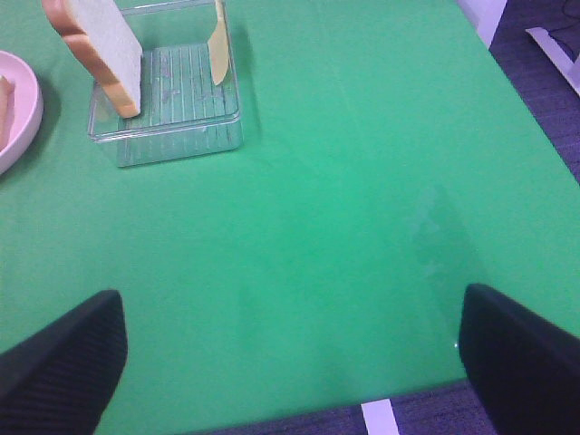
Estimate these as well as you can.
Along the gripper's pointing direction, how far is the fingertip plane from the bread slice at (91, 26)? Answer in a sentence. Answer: Moving straight along its axis, the tool tip reaches the level of the bread slice at (91, 26) after 32.1 cm.
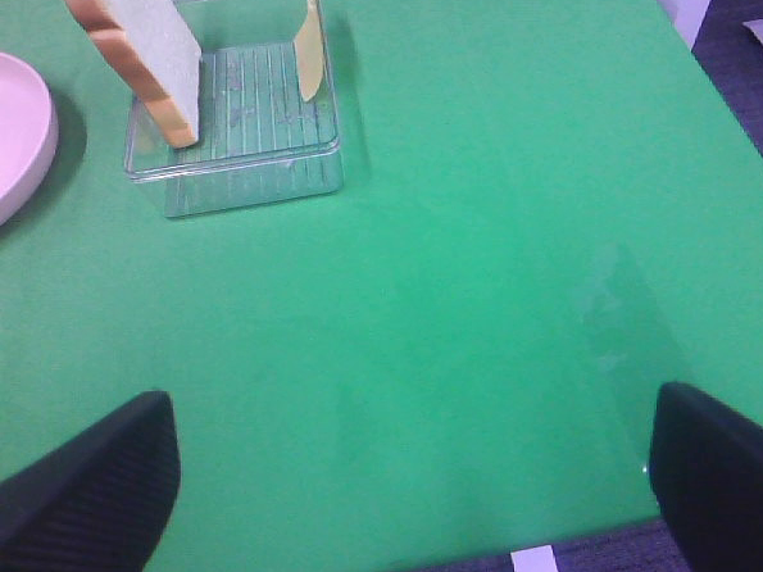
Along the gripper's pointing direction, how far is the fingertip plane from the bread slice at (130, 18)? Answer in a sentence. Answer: Moving straight along its axis, the tool tip reaches the level of the bread slice at (130, 18) after 32.1 cm.
